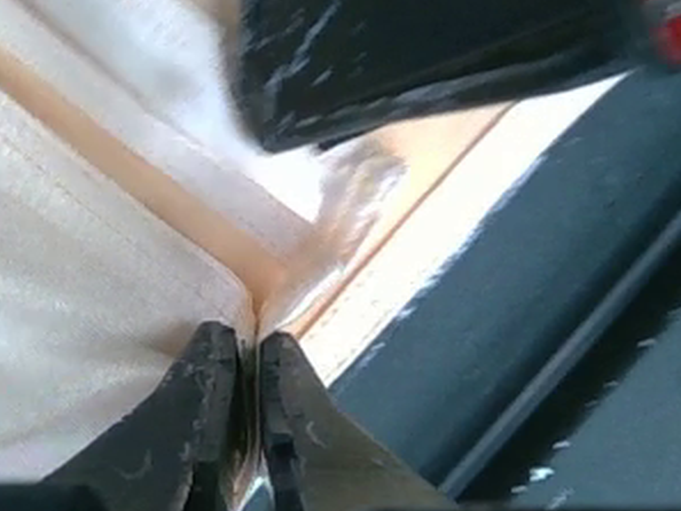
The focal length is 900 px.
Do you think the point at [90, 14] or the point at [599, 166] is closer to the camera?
the point at [90, 14]
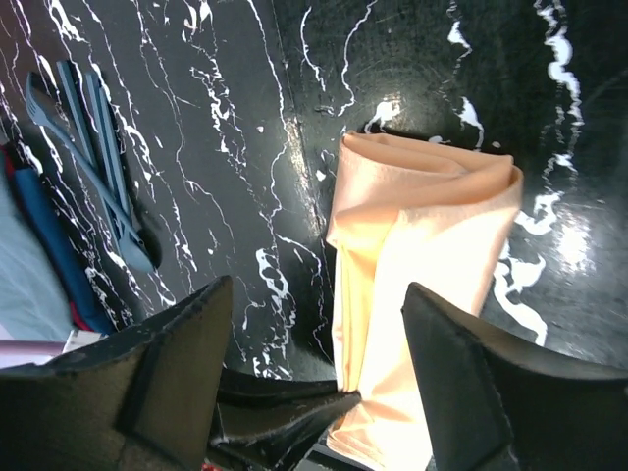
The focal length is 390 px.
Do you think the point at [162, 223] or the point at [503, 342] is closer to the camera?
the point at [503, 342]
